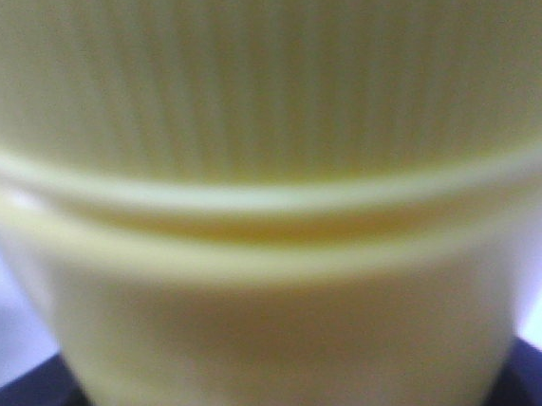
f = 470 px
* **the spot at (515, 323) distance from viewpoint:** 0.25 metres.
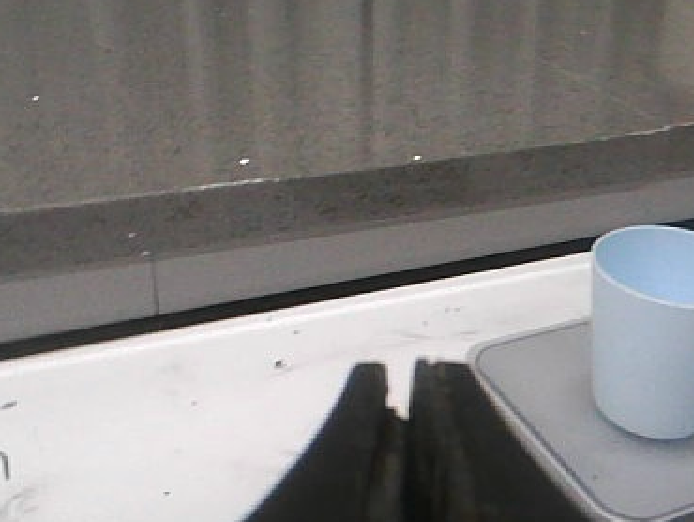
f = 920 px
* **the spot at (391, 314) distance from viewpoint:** 0.61 metres.
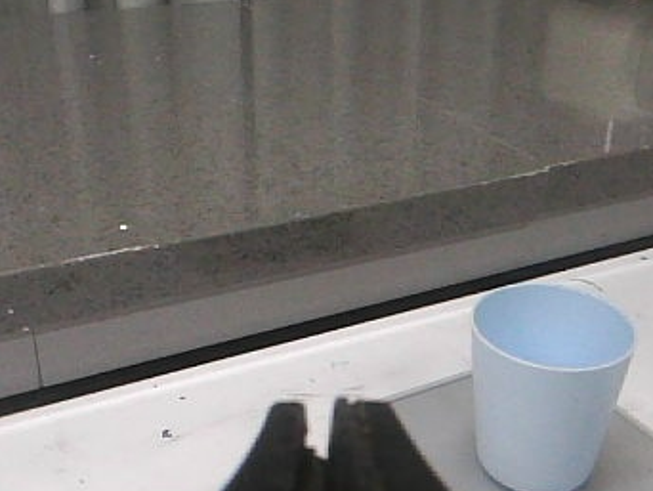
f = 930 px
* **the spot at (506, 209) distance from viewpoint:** 0.68 metres.
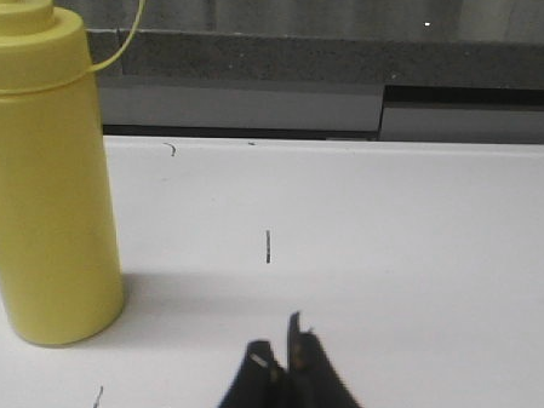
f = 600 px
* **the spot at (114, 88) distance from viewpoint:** 0.52 metres.
